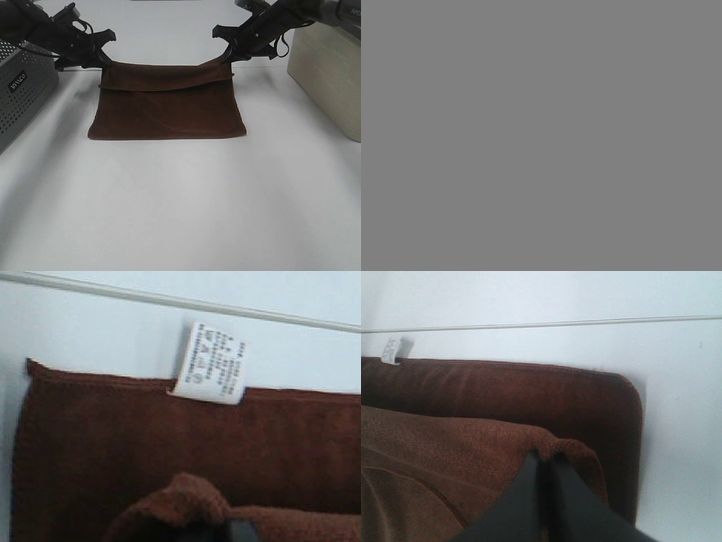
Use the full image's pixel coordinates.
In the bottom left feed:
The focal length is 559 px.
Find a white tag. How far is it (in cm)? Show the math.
Location: (210, 363)
Edge pixels: (181, 357), (243, 373)
Size in the image = √((243 − 181)² + (373 − 357)²) = 64 px
Real size ≈ 2.5 cm
Depth = focal length × real size ÷ size in the image = 559 × 2.5 ÷ 64 = 21.8 cm
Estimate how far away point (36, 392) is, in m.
0.183
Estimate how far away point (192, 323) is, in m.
0.225
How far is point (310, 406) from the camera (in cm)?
24.2
